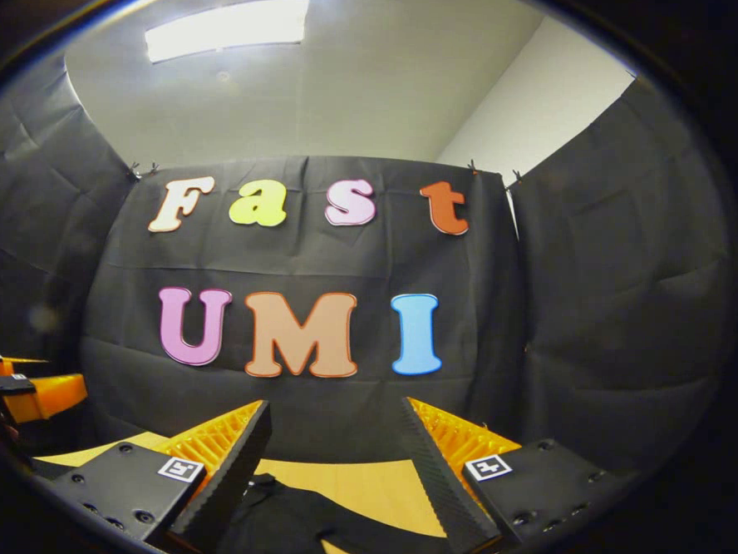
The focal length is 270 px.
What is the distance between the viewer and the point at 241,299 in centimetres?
82.7

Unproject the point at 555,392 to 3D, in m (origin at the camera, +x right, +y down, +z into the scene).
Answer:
(0.705, 0.438, 0.738)

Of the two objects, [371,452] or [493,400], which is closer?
[371,452]

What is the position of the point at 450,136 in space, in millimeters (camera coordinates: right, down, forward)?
(823, -1520, 2227)

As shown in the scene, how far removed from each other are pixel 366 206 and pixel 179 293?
0.796m

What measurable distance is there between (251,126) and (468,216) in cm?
200.7

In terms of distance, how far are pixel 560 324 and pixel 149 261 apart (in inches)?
63.01

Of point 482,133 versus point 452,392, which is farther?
point 482,133

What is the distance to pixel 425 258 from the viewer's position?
0.984 meters

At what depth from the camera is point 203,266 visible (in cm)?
85.3

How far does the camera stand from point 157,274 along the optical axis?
0.808 m

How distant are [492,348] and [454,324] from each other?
181 millimetres

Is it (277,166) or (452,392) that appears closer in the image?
(452,392)

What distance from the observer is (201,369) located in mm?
722

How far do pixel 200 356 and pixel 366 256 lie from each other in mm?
689

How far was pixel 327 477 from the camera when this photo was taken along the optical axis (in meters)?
0.569

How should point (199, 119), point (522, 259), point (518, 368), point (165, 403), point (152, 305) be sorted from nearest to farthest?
1. point (165, 403)
2. point (152, 305)
3. point (518, 368)
4. point (522, 259)
5. point (199, 119)

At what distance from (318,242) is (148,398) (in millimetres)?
913

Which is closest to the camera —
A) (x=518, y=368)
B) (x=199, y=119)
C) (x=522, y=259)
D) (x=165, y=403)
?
(x=165, y=403)

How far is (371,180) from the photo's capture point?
1.117 metres

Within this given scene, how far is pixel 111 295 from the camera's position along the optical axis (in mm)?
735

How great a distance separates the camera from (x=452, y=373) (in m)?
0.826

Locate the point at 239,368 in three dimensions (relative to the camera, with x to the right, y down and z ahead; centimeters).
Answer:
(-40.2, 32.4, 74.6)
